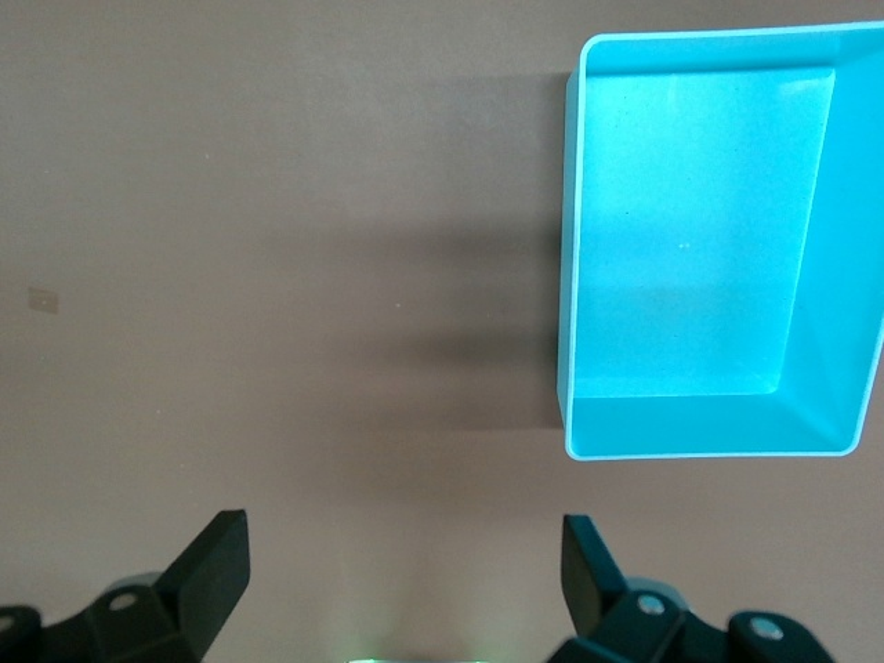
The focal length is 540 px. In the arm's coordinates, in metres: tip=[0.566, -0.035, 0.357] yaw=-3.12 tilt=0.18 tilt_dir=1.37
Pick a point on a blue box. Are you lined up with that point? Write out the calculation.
Blue box: pixel (723, 311)
Going straight down, the gripper lands at: (444, 288)
Error right in the picture ≈ 0.265 m
Error up in the picture ≈ -0.023 m
Picture right, in the arm's axes = (cos(yaw), sin(yaw)) = (cos(-3.12), sin(-3.12)) = (-1.000, -0.022)
Picture up, in the arm's axes = (-sin(yaw), cos(yaw)) = (0.022, -1.000)
Move = error right × picture right + error up × picture up = 0.265 × (-1.000, -0.022) + (-0.023) × (0.022, -1.000) = (-0.266, 0.017) m
Goal = tip + move = (0.566, -0.035) + (-0.266, 0.017) = (0.300, -0.018) m
Length of the move = √((-0.266)² + 0.017²) = 0.267 m
Lined up (within 0.02 m)? 0.267 ≥ 0.02, so no
